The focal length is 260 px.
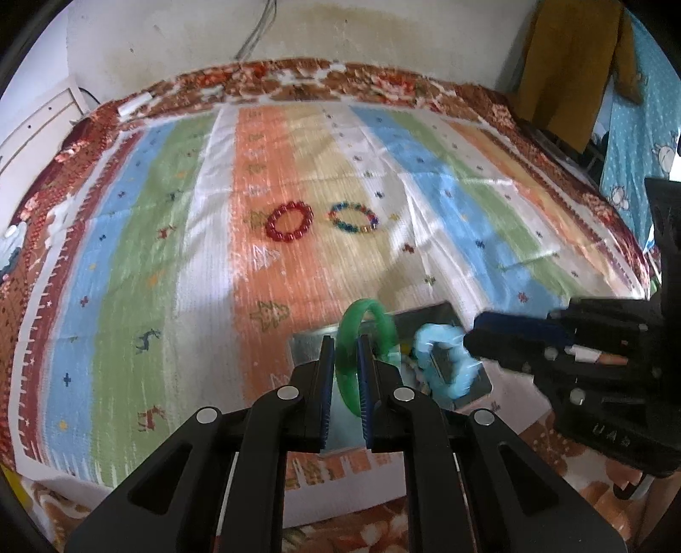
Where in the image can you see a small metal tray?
(430, 314)

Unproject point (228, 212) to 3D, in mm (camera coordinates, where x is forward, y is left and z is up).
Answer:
(340, 167, 98)

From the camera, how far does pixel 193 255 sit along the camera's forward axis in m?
0.286

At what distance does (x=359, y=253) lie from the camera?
0.330 meters

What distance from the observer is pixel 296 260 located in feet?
1.016

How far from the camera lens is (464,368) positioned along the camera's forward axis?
15.2 cm

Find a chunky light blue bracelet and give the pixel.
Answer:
(443,362)

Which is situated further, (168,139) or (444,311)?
(168,139)

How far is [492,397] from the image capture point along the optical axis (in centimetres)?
22.3

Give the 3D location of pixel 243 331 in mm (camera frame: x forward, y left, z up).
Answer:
(245, 102, -51)

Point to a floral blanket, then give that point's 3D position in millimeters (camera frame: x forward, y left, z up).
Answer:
[298, 81], at (718, 165, 706)

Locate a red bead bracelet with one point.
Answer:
[290,221]

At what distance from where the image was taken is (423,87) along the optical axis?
2.644 ft

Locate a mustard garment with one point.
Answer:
(566,64)

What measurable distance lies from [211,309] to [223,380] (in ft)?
0.260

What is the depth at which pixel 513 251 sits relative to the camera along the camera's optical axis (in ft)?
1.256

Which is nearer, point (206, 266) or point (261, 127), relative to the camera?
point (206, 266)

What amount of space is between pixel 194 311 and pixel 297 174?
283mm

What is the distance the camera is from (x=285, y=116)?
1.832 ft

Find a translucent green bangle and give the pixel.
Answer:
[378,314]

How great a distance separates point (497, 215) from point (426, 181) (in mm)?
156

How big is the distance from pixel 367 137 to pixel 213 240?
42.1cm

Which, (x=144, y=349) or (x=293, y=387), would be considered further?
(x=144, y=349)
